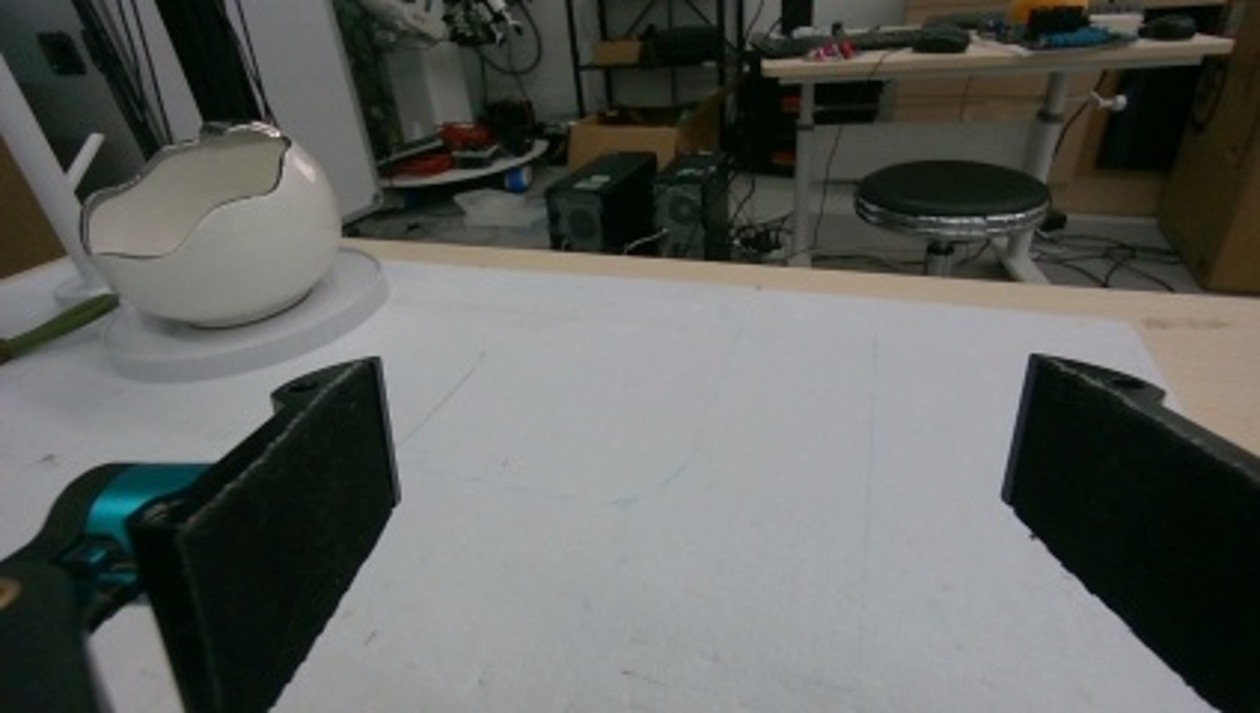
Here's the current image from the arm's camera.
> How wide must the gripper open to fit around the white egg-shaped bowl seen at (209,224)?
12.7 centimetres
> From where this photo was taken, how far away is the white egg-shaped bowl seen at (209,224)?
33.1 centimetres
